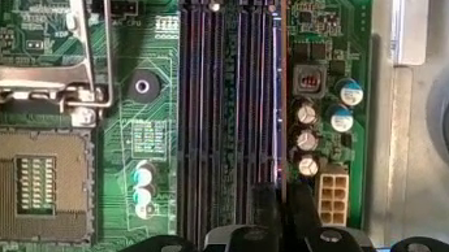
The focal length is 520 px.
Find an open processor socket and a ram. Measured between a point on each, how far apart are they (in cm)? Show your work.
Open processor socket: at (38, 181), depth ≈ 18.4 cm
Ram: at (280, 111), depth ≈ 17.2 cm
Offset in the image plane ≈ 9.0 cm
Depth offset = 18.4 − 17.2 = 1.2 cm
Straight-line distance = √(offset in the image plane² + depth offset²) = √(9.0² + 1.2²) = 9.1 cm
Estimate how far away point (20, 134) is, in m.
0.181
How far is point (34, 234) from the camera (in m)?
0.184
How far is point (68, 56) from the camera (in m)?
0.180
